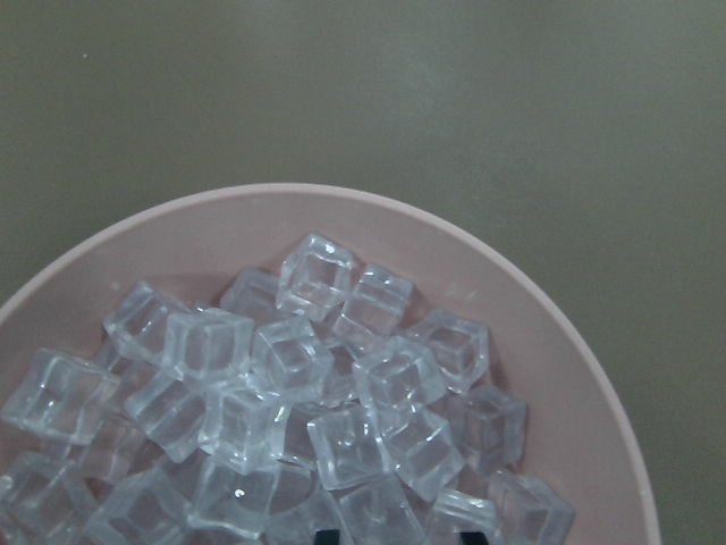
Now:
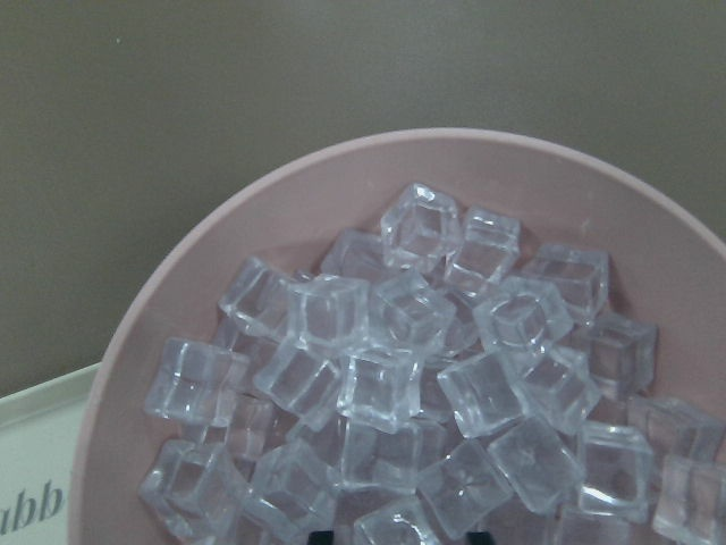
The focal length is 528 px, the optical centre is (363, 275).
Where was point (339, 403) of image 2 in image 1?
[202, 437]
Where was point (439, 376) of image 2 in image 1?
[309, 423]
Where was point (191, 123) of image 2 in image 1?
[140, 143]
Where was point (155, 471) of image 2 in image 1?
[6, 480]
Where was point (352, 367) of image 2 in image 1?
[220, 403]
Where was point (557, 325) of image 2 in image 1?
[430, 389]
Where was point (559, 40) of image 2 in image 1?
[505, 119]
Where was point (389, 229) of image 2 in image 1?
[287, 274]
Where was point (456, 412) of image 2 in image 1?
[318, 462]
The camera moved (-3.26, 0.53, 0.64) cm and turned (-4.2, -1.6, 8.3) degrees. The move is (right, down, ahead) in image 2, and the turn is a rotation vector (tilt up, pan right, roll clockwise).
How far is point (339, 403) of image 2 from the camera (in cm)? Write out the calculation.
Same point in image 1: (202, 437)
Lens distortion: small
Corrected for the turn = (202, 437) rotated by (4.2, 1.6, -8.3) degrees = (243, 414)
Disparity in x = 243 - 339 = -96 px
Pixels from centre = 243 - 363 = -120 px
Depth = (focal length · move right - pixels from centre · move ahead) / disparity = (528 · (-3.26) - (-120) · 0.64) / (-96) = (-1721.28 - (-76.8)) / (-96) = -1644.48 / (-96) = 17.1 cm
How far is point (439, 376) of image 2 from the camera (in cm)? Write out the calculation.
Same point in image 1: (309, 423)
Lens distortion: small
Corrected for the turn = (309, 423) rotated by (4.2, 1.6, -8.3) degrees = (343, 387)
Disparity in x = 343 - 439 = -96 px
Pixels from centre = 343 - 363 = -20 px
Depth = (focal length · move right - pixels from centre · move ahead) / disparity = (528 · (-3.26) - (-20) · 0.64) / (-96) = (-1721.28 - (-12.8)) / (-96) = -1708.48 / (-96) = 17.8 cm
